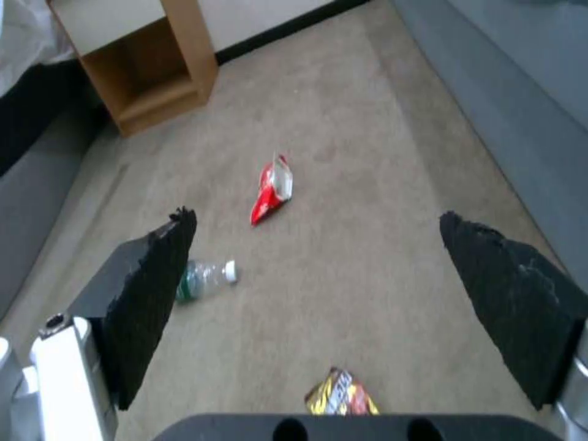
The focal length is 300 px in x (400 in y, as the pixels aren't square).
Give me the depth of pixel <35, 296>. I need it in centimeters. 80.9 centimetres
pixel <230, 101> vs pixel <369, 329>, which is further away pixel <230, 101>
How much distance separates the camera from pixel <414, 155>? I need it in centimeters. 66.2 centimetres
What's the camera depth reading for pixel <541, 327>? I need it in centimeters. 7.5 centimetres
What's the distance from my viewpoint to pixel <241, 269>? I need it in centimeters. 63.0 centimetres
What's the z-distance of pixel <125, 54> from the camera? I need it in centimeters. 132.1 centimetres
how far pixel <414, 155> from pixel <541, 327>
I need it in centimeters. 63.5 centimetres
